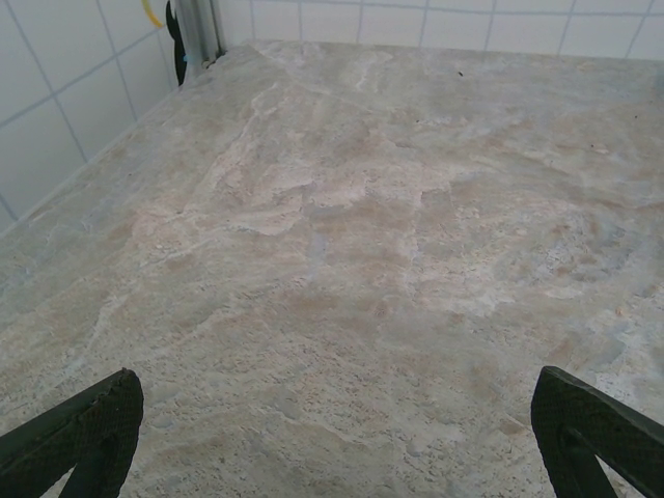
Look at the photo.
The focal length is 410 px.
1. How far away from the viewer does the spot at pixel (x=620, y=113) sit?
32.8 centimeters.
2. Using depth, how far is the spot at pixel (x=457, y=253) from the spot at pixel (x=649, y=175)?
15.9 centimeters.
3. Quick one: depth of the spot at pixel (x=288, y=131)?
31.4 centimeters.
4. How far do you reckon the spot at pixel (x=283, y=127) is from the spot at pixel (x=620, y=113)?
27.4 centimeters.
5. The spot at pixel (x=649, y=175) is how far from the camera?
26.2 centimeters.
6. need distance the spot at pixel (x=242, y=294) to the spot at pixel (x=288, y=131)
16.5 centimeters.
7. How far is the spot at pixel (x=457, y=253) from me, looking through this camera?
21.2 centimeters.
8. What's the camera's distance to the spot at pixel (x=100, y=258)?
21.4 centimeters.
